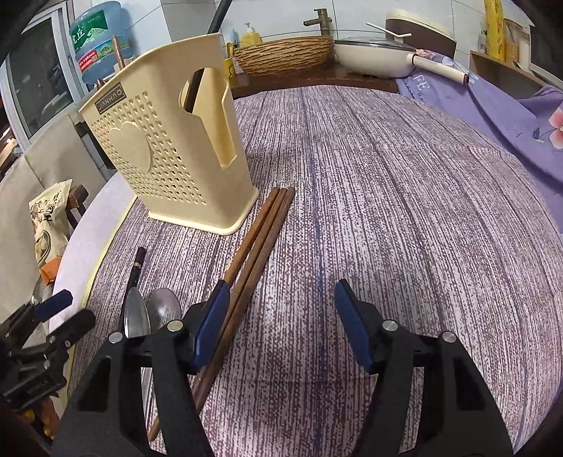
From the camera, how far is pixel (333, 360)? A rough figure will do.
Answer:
11cm
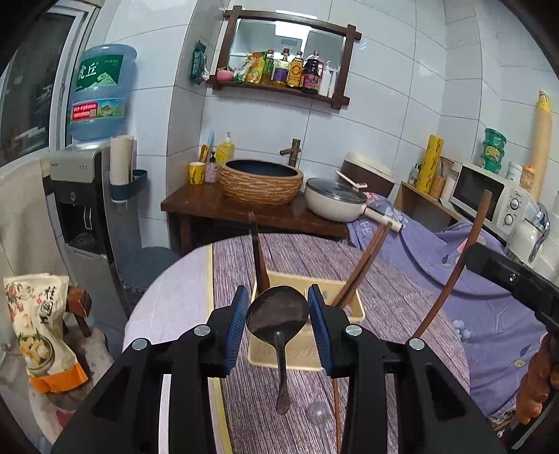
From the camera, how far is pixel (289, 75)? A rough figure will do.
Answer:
87cm
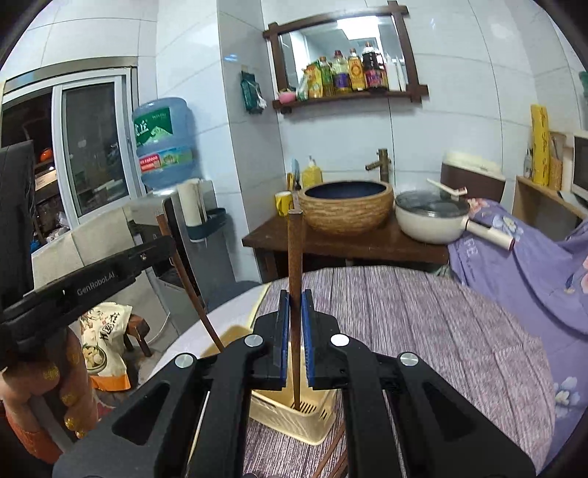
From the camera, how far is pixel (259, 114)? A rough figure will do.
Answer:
97cm
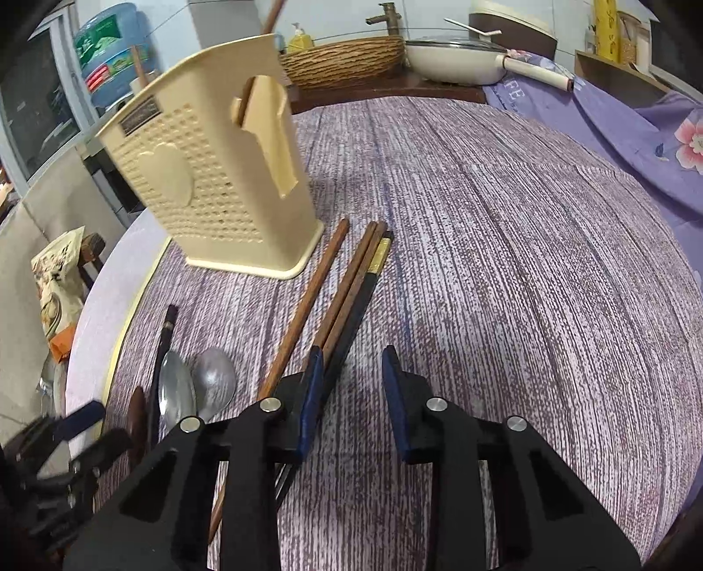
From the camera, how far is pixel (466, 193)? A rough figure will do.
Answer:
22cm
